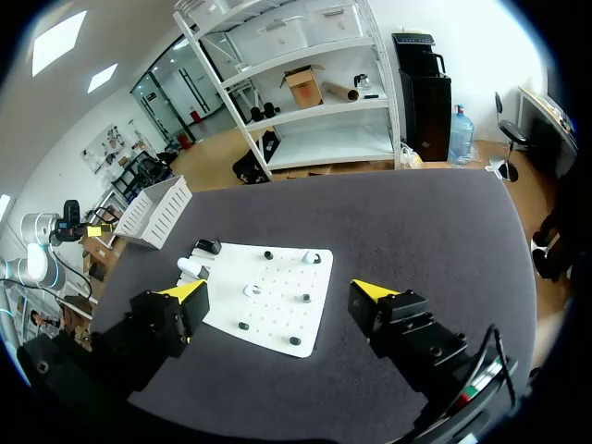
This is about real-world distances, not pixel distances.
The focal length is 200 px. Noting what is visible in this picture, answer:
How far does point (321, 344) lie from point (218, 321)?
6.47 inches

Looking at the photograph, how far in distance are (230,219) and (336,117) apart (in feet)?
5.295

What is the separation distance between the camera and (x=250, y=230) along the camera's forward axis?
1.260 ft

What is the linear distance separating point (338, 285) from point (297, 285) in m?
0.057

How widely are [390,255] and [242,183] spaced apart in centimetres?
184.8

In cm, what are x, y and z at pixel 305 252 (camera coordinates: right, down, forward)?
(3.3, 5.8, 29.8)

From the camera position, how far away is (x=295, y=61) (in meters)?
1.218

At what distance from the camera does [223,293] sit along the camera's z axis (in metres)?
0.300

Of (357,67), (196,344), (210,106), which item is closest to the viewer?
(196,344)

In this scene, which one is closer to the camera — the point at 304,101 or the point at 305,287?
the point at 305,287

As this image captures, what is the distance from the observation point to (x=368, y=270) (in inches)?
9.67

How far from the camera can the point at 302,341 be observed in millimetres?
210

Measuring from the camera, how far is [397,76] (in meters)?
1.071

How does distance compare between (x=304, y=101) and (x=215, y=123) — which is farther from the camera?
(x=215, y=123)

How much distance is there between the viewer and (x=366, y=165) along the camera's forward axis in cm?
145.1

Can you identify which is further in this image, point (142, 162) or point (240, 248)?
point (142, 162)

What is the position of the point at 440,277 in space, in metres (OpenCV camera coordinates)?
(0.208, 0.083, 0.189)

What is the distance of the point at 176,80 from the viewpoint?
276.5cm

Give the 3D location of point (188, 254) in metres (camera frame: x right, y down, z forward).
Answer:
(-0.223, 0.091, 0.409)

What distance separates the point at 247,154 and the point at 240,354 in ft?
6.453

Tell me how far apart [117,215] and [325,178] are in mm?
3893

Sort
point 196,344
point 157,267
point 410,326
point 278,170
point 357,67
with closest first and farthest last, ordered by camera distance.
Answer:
point 410,326 → point 196,344 → point 157,267 → point 357,67 → point 278,170

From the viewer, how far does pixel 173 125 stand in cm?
354.8
